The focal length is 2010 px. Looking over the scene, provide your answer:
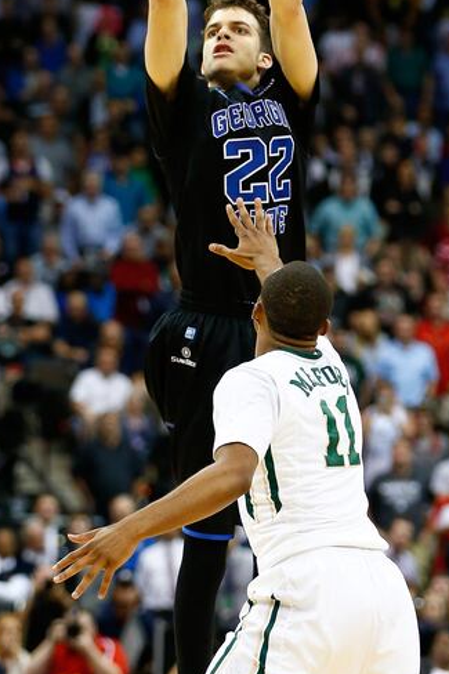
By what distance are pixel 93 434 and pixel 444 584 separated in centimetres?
365

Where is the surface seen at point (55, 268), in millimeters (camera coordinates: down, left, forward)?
(-644, 1587, 18927)

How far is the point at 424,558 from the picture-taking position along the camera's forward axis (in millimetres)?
15881

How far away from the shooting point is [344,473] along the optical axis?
637 cm

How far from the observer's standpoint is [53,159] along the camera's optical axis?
2001 centimetres

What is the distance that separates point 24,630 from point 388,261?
18.8 ft

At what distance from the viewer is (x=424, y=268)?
19.3 m

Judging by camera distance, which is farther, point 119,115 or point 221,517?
point 119,115

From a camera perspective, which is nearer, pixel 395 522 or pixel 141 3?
pixel 395 522

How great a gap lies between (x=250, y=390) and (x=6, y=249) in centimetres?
1313

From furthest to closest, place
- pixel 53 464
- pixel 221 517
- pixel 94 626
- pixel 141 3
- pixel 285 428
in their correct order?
pixel 141 3, pixel 53 464, pixel 94 626, pixel 221 517, pixel 285 428

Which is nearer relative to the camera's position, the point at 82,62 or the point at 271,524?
the point at 271,524

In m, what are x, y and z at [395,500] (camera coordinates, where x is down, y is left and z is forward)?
(1.34, -1.40, 16.50)

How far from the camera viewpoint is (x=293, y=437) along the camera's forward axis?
6272 millimetres

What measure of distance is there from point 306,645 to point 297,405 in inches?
29.0

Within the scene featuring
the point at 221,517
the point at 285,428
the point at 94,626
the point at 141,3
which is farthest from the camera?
the point at 141,3

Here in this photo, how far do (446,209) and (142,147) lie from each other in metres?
3.12

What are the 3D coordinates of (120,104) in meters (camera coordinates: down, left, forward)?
(-2.37, 1.06, 20.41)

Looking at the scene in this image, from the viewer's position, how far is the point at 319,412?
6.31 metres

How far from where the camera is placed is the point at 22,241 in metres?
19.2

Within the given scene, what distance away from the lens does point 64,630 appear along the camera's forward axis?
1459 centimetres

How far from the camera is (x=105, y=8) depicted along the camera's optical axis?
70.3ft

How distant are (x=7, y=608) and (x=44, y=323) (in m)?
3.54
